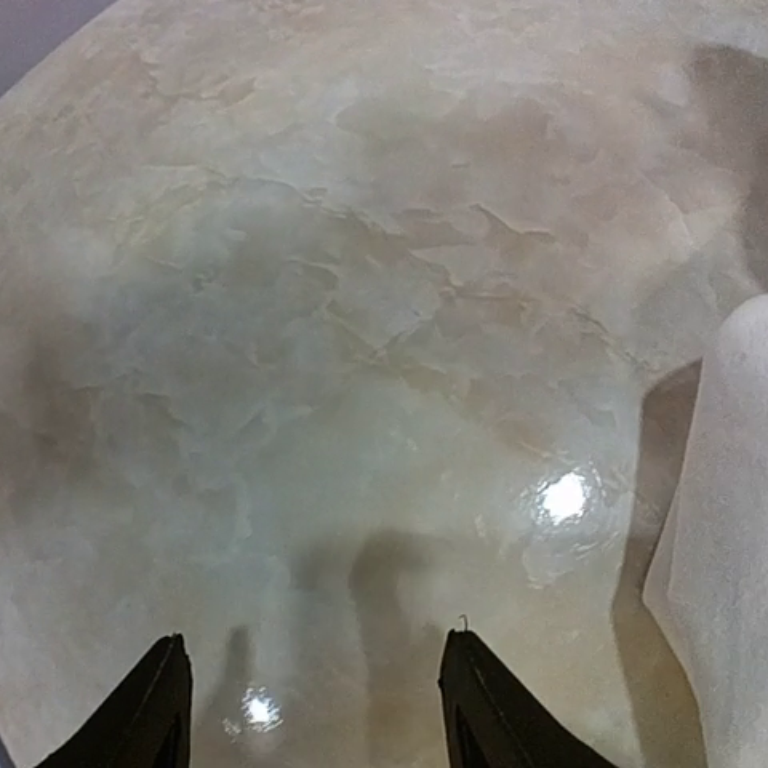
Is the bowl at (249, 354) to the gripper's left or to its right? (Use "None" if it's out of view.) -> None
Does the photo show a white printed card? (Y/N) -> N.
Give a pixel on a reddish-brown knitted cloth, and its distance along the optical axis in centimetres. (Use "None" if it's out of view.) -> None
Do you see a white cloth anywhere? (Y/N) -> Y.
